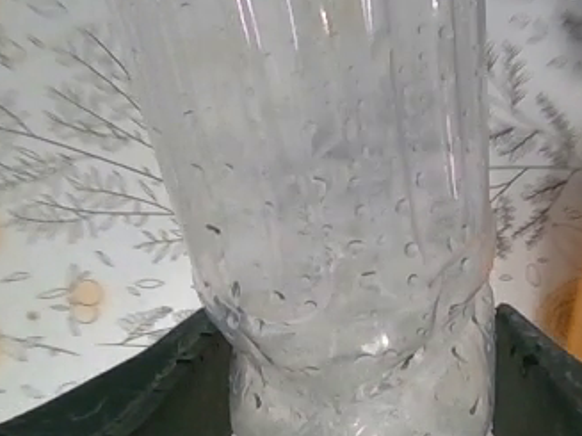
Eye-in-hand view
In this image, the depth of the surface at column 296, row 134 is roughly 121 millimeters.
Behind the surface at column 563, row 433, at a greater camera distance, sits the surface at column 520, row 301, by 185 millimeters.
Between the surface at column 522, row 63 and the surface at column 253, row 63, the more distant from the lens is the surface at column 522, row 63.
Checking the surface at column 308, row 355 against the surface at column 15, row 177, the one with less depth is the surface at column 308, row 355.
